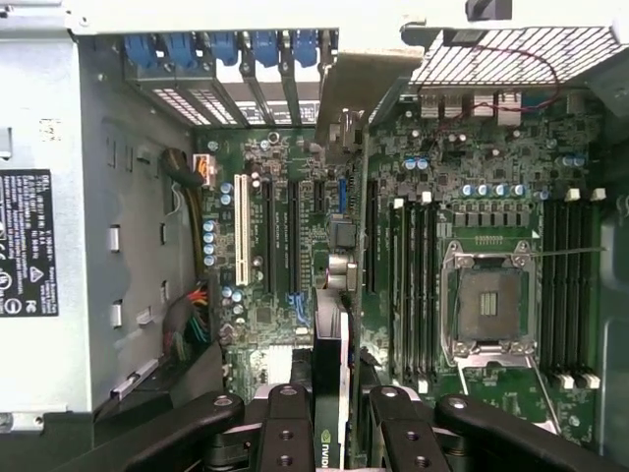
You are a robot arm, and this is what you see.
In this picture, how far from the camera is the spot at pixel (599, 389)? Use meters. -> 0.313
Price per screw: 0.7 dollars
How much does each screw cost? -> 0.7 dollars
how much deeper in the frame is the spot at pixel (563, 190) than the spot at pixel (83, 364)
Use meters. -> 0.133
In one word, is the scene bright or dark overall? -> Bright
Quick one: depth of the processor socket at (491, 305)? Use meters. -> 0.312
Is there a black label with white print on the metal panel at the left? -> Yes, there is.
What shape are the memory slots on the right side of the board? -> Long, thin rectangles
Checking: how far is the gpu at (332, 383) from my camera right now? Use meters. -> 0.122
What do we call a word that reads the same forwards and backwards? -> A word that reads the same in both directions is called a palindrome.
